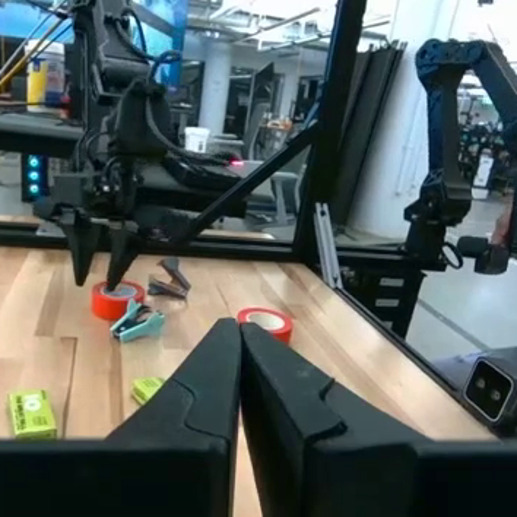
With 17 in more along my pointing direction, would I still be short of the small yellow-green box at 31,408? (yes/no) no
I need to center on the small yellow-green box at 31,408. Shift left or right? left
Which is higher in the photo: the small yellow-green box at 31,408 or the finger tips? the finger tips
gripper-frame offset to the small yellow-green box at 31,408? 5.3 in left / 6.8 in down / 7.9 in forward
